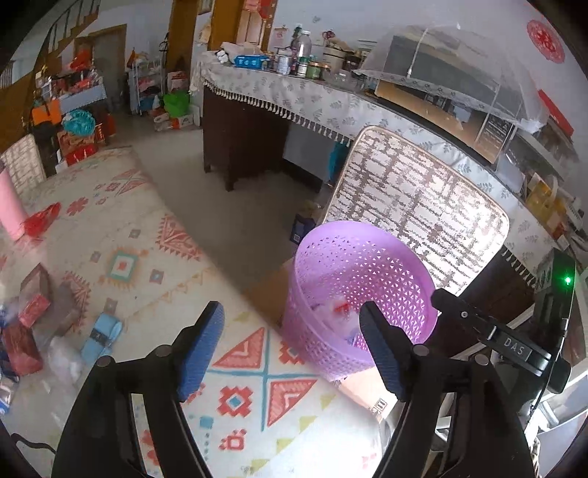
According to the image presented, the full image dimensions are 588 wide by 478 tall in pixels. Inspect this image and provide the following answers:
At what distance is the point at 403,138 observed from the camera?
40.6 centimetres

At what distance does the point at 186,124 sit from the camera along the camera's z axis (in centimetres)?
236.9

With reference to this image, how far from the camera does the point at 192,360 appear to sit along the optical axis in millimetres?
72

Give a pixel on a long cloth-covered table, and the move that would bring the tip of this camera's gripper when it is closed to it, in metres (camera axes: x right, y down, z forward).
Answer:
[294,96], offset (0.008, -0.674, 0.692)

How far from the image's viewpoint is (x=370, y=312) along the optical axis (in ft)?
0.327

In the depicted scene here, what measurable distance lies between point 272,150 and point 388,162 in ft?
4.547

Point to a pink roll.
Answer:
(11, 217)

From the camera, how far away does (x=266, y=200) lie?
5.167 feet

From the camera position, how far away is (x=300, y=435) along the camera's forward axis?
15.2 cm

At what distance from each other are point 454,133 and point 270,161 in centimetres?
141.8

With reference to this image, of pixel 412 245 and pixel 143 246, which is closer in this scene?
pixel 143 246

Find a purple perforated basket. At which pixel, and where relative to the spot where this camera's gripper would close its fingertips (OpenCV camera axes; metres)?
(386, 257), offset (0.158, -0.013, 0.228)

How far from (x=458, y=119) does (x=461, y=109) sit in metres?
0.041

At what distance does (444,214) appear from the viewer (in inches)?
15.45

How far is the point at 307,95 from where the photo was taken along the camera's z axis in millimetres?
784

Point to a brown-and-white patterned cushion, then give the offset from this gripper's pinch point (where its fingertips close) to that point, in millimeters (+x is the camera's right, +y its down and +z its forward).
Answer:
(415, 206), offset (263, -117, 297)

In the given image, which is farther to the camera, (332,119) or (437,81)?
(332,119)

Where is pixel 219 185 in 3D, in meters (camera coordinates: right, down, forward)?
(-0.555, -0.446, 1.609)

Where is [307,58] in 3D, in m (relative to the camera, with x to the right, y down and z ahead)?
(0.069, -0.858, 0.779)

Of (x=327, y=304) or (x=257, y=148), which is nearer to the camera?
(x=327, y=304)

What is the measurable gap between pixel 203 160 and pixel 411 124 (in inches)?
69.15

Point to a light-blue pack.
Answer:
(101, 336)
